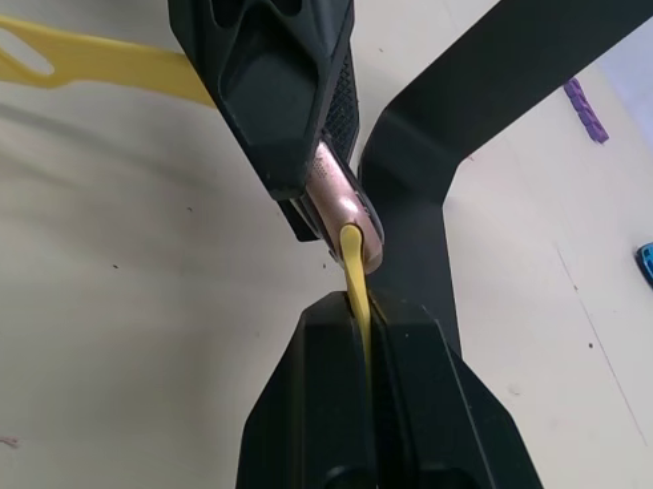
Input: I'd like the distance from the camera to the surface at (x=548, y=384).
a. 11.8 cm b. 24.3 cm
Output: b. 24.3 cm
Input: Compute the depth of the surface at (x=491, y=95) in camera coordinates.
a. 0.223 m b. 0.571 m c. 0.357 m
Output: a. 0.223 m
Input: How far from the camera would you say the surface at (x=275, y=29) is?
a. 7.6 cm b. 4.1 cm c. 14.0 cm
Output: a. 7.6 cm
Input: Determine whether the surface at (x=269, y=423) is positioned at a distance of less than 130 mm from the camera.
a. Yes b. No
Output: a. Yes
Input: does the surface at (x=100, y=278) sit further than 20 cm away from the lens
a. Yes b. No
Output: b. No
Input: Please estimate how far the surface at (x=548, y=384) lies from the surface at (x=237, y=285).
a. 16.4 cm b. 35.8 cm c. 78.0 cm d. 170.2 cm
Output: a. 16.4 cm
